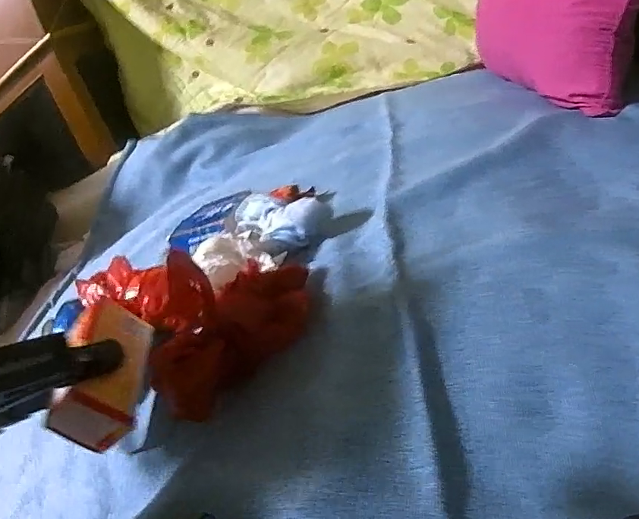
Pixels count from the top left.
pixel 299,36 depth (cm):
93
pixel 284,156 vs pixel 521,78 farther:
pixel 284,156
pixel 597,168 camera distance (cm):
33
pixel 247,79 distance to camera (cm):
94
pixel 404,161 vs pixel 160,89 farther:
pixel 160,89
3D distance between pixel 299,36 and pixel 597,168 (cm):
77
